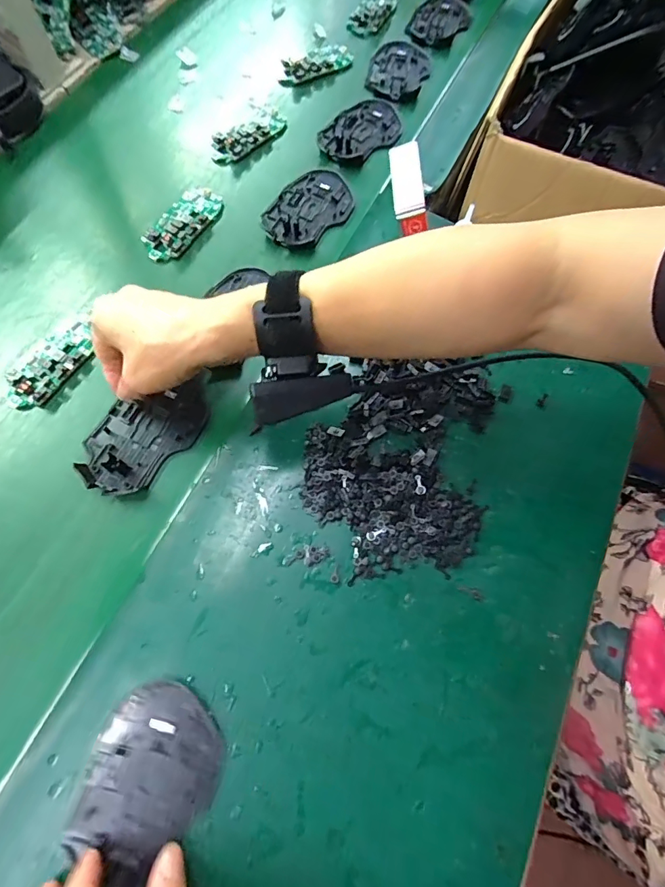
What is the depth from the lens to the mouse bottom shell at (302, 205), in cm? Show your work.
Edges: (269, 239), (344, 180)
Physical size across the line of sight ≈ 9.8 cm
Size in the image = √((344 - 269)² + (239 - 180)²) = 95 px
Focal length ≈ 450 px
Depth = focal length × physical size / size in the image = 450 × 9.8 / 95 = 46.4 cm
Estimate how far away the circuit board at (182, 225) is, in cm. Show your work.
Edges: (214, 193), (149, 258)
Physical size across the line of sight ≈ 9.2 cm
Size in the image = √((214 - 149)² + (258 - 193)²) = 92 px
Depth = focal length × physical size / size in the image = 450 × 9.2 / 92 = 45.0 cm
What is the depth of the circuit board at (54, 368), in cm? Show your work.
Edges: (8, 405), (90, 323)
Physical size across the line of sight ≈ 9.9 cm
Size in the image = √((90 - 8)² + (405 - 323)²) = 116 px
Depth = focal length × physical size / size in the image = 450 × 9.9 / 116 = 38.4 cm
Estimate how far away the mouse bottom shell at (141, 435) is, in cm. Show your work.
Edges: (86, 488), (203, 377)
Physical size across the line of sight ≈ 12.9 cm
Size in the image = √((203 - 86)² + (488 - 377)²) = 161 px
Depth = focal length × physical size / size in the image = 450 × 12.9 / 161 = 36.1 cm
